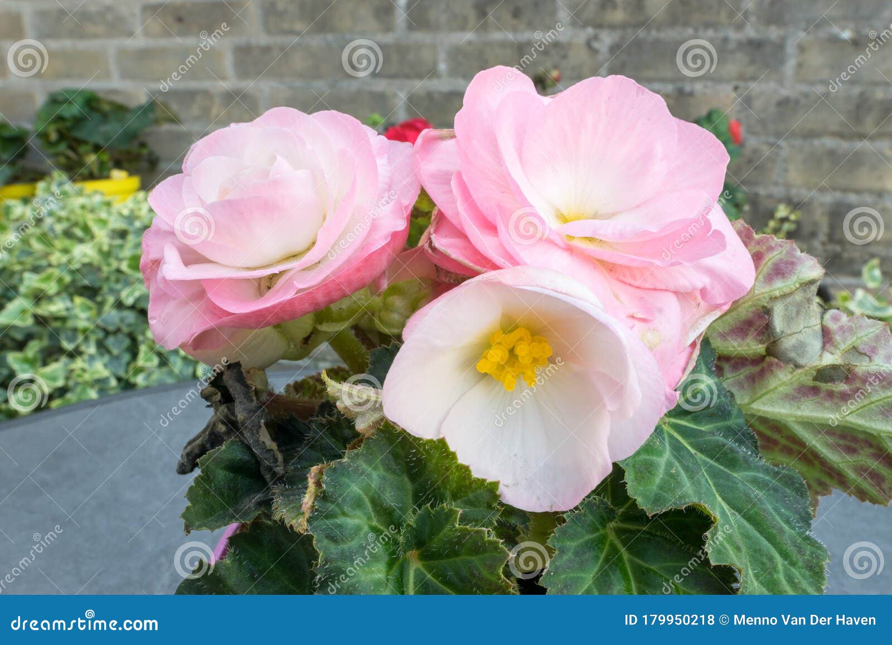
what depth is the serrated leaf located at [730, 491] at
Somewhere near 36.3 cm.
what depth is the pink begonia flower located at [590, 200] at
Somewhere near 35.0 cm.
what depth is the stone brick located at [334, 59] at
Somewhere near 127.6 cm.
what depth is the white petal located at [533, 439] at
Somewhere near 33.9 cm.
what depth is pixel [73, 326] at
Somewhere near 115.1 cm.
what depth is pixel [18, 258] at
Somewhere near 115.2 cm.
